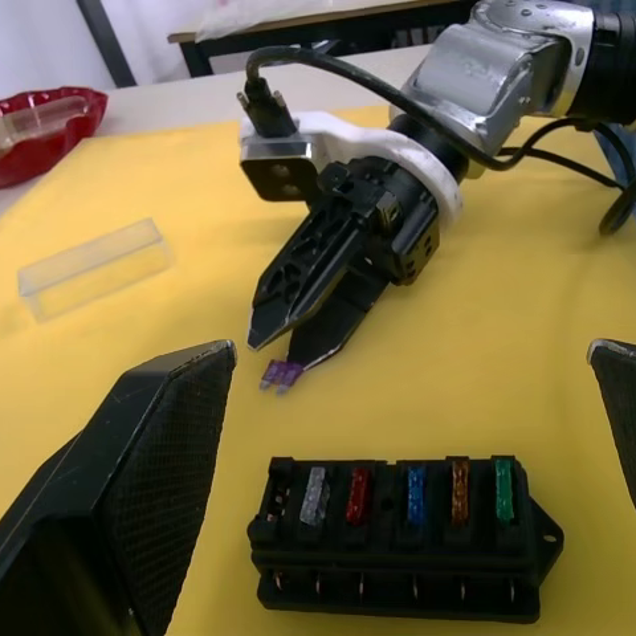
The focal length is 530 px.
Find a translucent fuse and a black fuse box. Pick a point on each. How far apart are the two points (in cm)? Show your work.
Translucent fuse: at (313, 513), depth ≈ 17.2 cm
Black fuse box: at (448, 537), depth ≈ 15.9 cm
Offset across the image ≈ 4.2 cm
Depth offset = 17.2 - 15.9 = 1.3 cm
Total distance = √(offset across the image² + depth offset²) = √(4.2² + 1.3²) = 4.4 cm
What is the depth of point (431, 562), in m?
0.161
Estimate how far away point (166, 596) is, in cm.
7.0
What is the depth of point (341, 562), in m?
0.169
